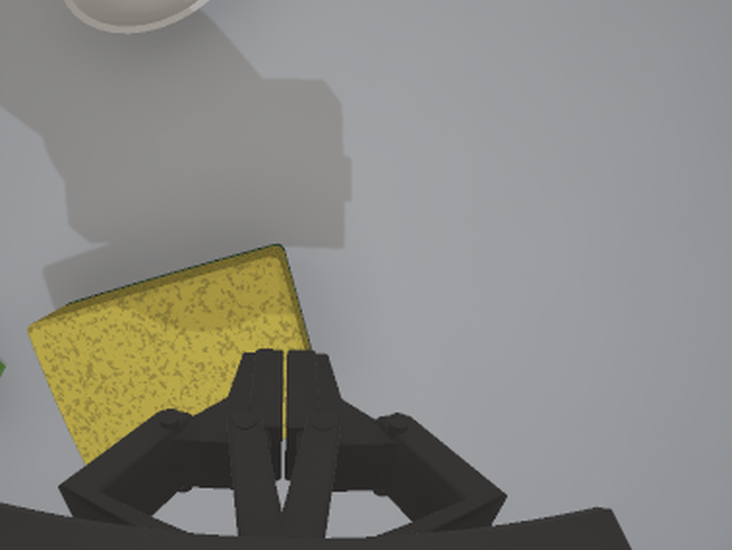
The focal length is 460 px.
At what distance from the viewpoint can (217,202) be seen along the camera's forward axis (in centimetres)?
17.5

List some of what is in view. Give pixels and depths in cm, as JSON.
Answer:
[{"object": "sponge", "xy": [165, 343], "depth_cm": 14.6}]

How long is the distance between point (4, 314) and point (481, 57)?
248 mm

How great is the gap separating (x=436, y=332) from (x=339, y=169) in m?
0.080

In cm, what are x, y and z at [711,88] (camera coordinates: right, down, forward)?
(20.1, -10.4, 19.6)

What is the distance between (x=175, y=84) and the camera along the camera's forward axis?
0.535 ft

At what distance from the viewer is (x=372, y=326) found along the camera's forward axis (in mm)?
194

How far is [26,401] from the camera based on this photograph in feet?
0.585

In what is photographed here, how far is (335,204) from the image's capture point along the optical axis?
0.182 metres

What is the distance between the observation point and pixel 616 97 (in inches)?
7.46

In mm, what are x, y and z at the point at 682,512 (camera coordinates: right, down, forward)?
(246, 166, 256)

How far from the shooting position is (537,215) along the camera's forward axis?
0.638 ft

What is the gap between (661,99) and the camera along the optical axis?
19.3cm

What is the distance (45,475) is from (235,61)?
23.2cm
